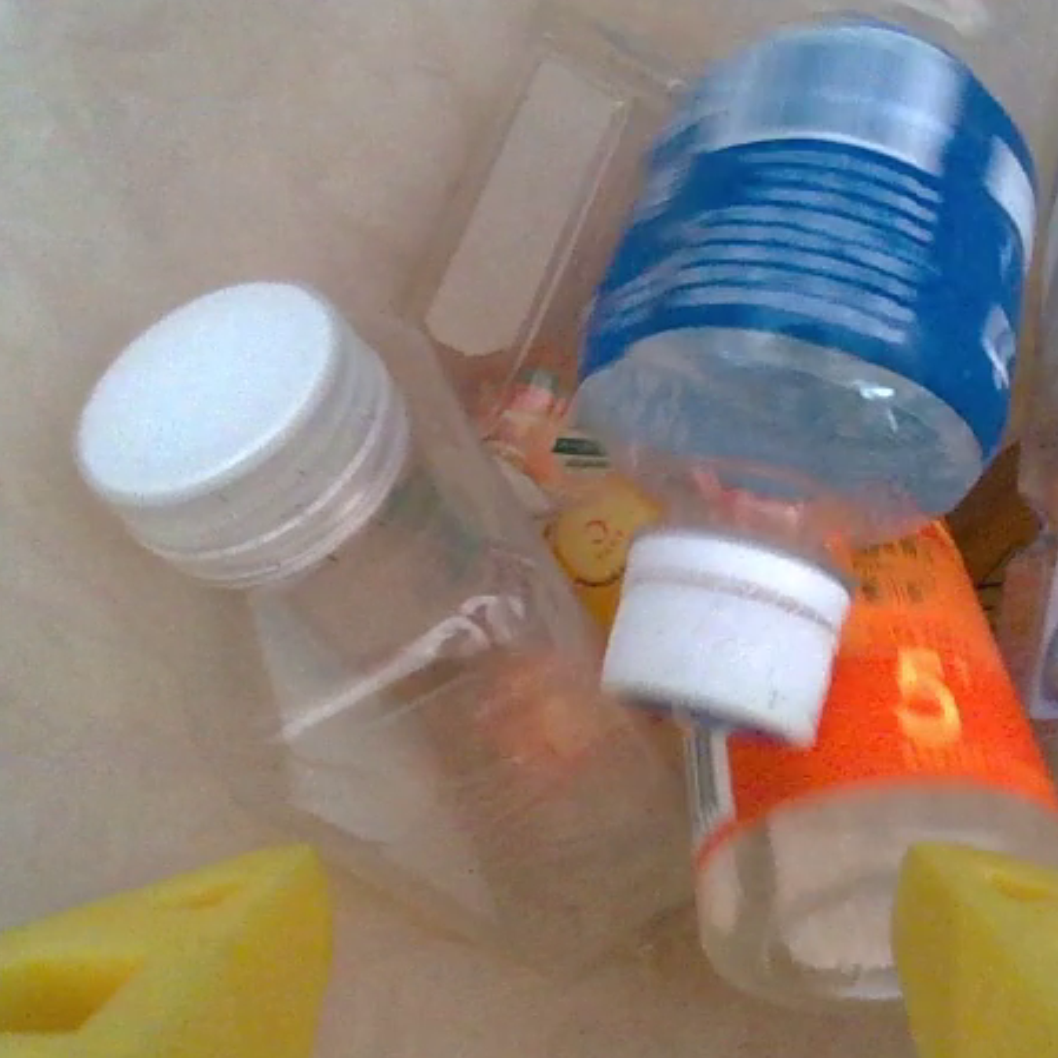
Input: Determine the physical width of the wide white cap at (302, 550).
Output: Roughly 0.038 meters
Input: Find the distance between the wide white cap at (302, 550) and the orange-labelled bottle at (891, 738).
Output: Roughly 0.085 meters
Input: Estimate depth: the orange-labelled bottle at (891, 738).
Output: Roughly 0.130 meters
